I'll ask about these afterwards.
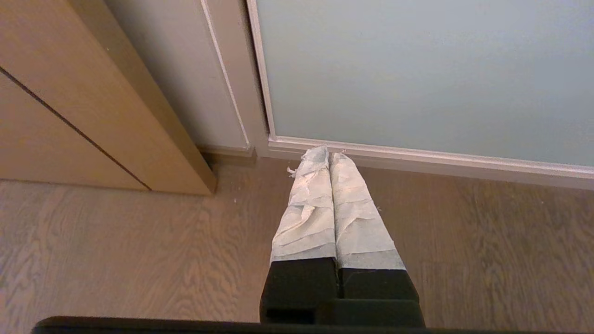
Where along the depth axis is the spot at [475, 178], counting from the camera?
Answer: about 79.4 centimetres
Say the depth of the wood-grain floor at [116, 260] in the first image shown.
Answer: about 71.0 centimetres
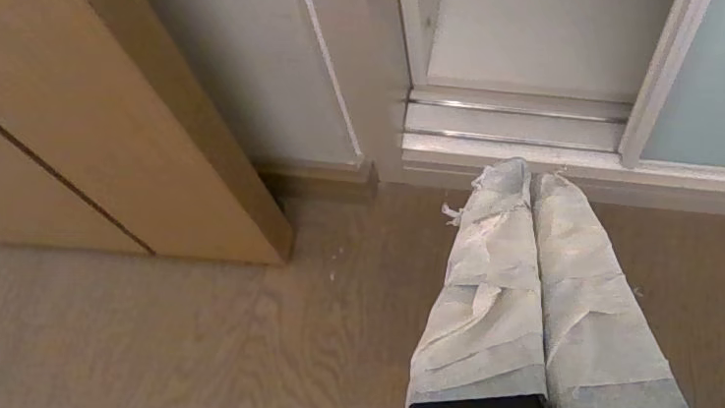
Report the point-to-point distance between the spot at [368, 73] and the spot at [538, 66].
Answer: about 27.5 centimetres
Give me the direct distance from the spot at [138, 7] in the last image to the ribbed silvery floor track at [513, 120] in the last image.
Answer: about 46.0 centimetres
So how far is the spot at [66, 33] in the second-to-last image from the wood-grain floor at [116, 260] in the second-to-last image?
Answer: about 56.5 centimetres
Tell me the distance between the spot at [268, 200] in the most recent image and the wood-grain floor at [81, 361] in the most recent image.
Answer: about 30.0 centimetres
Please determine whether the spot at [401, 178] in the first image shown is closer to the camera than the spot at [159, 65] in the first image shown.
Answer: no
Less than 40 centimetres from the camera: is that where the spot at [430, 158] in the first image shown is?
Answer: no
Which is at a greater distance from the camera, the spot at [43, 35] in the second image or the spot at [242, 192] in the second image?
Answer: the spot at [242, 192] in the second image
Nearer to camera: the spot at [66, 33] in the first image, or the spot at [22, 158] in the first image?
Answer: the spot at [66, 33] in the first image
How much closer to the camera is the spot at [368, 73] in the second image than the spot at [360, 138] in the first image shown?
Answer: 11.2 centimetres
